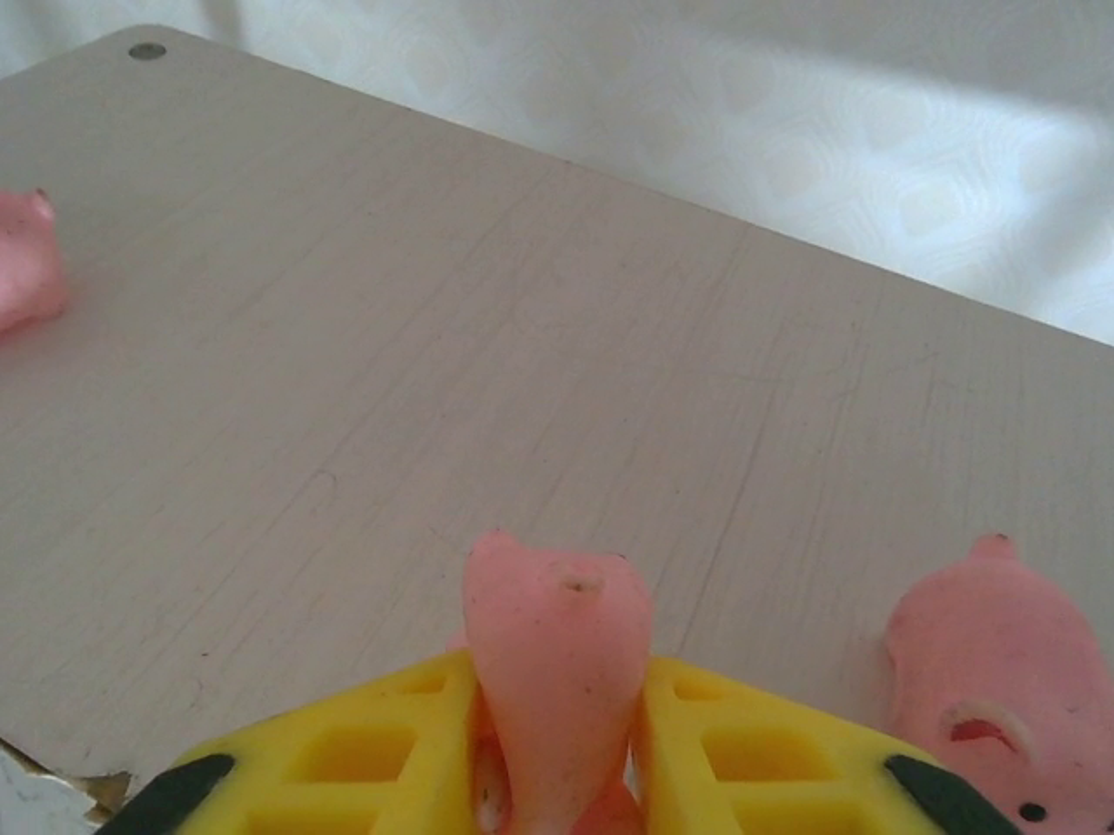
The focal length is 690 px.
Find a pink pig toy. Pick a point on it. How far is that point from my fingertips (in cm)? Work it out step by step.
Where the fingertips would meet: pixel (560, 687), depth ≈ 9.3 cm
Pink pig toy: pixel (32, 287), depth ≈ 15.1 cm
Forward = object depth − fingertip depth = 15.1 − 9.3 = 5.8 cm
Right of the fingertips ≈ -11.8 cm
Down from the fingertips ≈ -6.6 cm
Total distance = √(forward² + right² + down²) = √(5.8² + (-11.8)² + (-6.6)²) = 14.7 cm
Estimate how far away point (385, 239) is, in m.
0.188
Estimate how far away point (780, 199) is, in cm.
33.2
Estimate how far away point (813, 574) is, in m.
0.135
